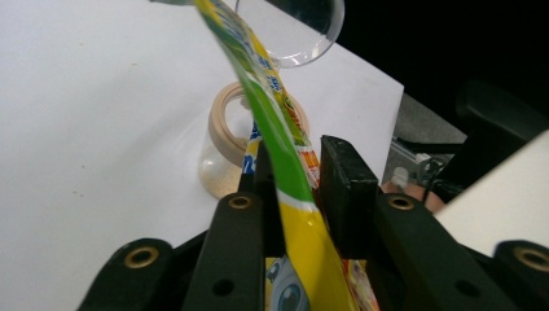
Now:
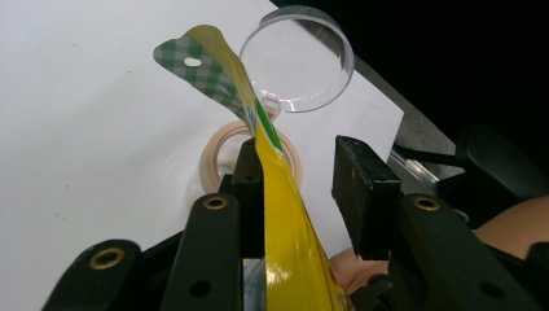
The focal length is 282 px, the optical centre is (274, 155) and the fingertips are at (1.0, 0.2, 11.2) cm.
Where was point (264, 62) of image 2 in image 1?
[261, 19]
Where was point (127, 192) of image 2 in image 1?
[142, 170]
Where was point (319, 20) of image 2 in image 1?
out of view
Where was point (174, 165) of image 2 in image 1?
[183, 143]
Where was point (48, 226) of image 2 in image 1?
[69, 203]
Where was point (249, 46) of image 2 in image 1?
[242, 4]
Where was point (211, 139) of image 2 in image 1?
[214, 103]
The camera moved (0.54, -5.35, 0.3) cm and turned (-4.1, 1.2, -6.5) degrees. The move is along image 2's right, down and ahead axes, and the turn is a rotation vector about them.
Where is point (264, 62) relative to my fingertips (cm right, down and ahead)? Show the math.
Match in image 1: (261, 19)
Lens distortion: small
Without the rotation = (261, 19) rotated by (4.1, -1.2, 6.5) degrees = (272, -8)
Parallax in y = -8 - 62 = -70 px
Pixels from centre = -8 - 155 = -163 px
Depth = (focal length * move down - pixels from centre * move ahead) / parallax = (282 * (-5.35) - (-163) * 0.3) / (-70) = (-1508.7 - (-48.9)) / (-70) = -1459.8 / (-70) = 20.9 cm
Right of the camera = (x - centre x) * depth / focal length = (264 - 274) * 20.9 / 282 = -0.7 cm
Down from the camera = (y - centre y) * depth / focal length = (62 - 155) * 20.9 / 282 = -6.9 cm
From the fingertips = (right, down, depth) - fingertips = (-0.7, -6.9, 20.9) - (1.0, 0.2, 11.2) = (-1.7, -7.1, 9.7) cm
Would closing now pinch that exact spot? no
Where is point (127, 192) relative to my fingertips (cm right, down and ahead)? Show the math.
Match in image 1: (142, 170)
Lens distortion: small
Without the rotation = (142, 170) rotated by (4.1, -1.2, 6.5) degrees = (135, 134)
Parallax in y = 134 - 192 = -58 px
Pixels from centre = 134 - 155 = -21 px
Depth = (focal length * move down - pixels from centre * move ahead) / parallax = (282 * (-5.35) - (-21) * 0.3) / (-58) = (-1508.7 - (-6.3)) / (-58) = -1502.4 / (-58) = 25.9 cm
Right of the camera = (x - centre x) * depth / focal length = (127 - 274) * 25.9 / 282 = -13.5 cm
Down from the camera = (y - centre y) * depth / focal length = (192 - 155) * 25.9 / 282 = 3.4 cm
From the fingertips = (right, down, depth) - fingertips = (-13.5, 3.4, 25.9) - (1.0, 0.2, 11.2) = (-14.5, 3.2, 14.7) cm
Would closing now pinch that exact spot? no
